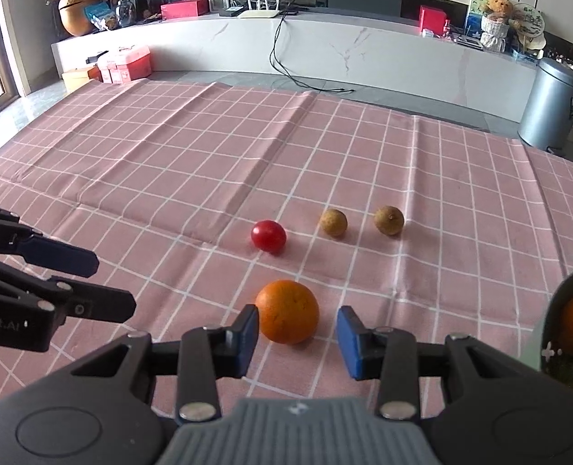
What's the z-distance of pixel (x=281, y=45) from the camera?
~152.5 cm.

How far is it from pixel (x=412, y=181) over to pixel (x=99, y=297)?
~32.7 cm.

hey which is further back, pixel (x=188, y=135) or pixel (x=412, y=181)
Pixel (x=188, y=135).

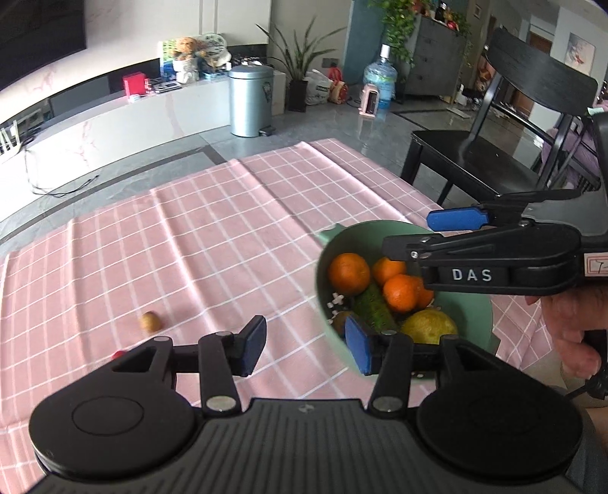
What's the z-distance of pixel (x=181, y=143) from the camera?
~144.5 cm.

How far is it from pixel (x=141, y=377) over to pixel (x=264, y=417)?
~3.6 cm.

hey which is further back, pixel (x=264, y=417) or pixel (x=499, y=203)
Pixel (x=499, y=203).

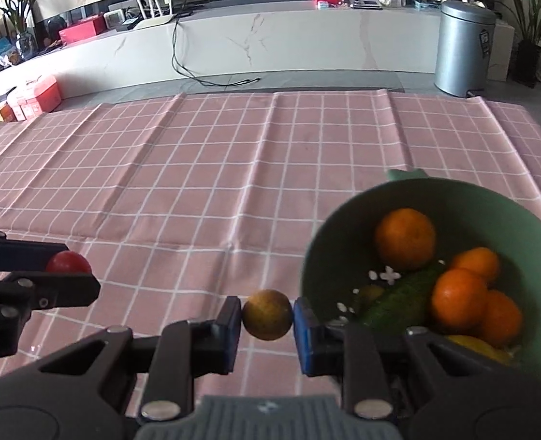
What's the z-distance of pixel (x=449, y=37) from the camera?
~125.4 cm.

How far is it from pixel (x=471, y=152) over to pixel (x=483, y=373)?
~43.5 cm.

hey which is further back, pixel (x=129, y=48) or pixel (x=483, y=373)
Pixel (x=129, y=48).

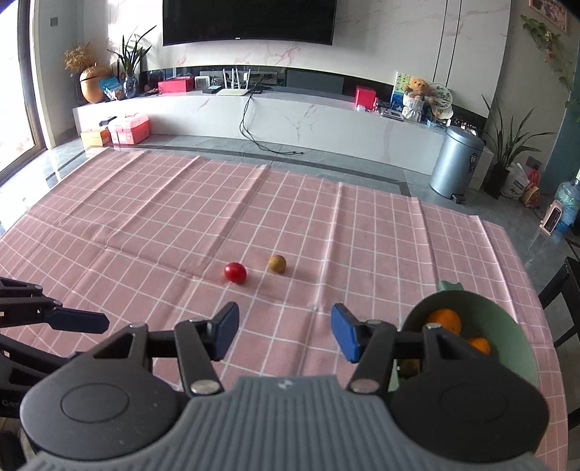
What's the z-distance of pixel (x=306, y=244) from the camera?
~42.8 cm.

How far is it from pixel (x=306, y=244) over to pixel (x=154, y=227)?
~26.1 cm.

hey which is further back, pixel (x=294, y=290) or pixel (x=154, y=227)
Pixel (x=154, y=227).

